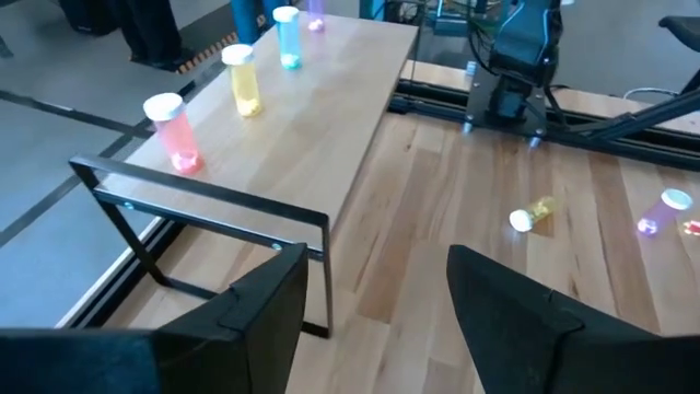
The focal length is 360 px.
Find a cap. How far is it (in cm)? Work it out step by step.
Location: (236, 54)
Opposite edges: (222, 54), (253, 54)
Size in pixels = 253 − 222 = 31 px
Real size ≈ 2.7 cm
Distance = focal length × real size / size in pixels = 360 × 2.7 / 31 = 31.4 cm
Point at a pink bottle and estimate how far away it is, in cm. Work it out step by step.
Location: (164, 107)
Opposite edges: (158, 94), (196, 170)
Size in pixels = √((196 − 158)² + (170 − 94)²) = 85 px
Real size ≈ 6.5 cm
Distance = focal length × real size / size in pixels = 360 × 6.5 / 85 = 27.5 cm
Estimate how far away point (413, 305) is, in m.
0.378
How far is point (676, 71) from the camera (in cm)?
213.7
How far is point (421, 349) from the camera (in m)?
0.347
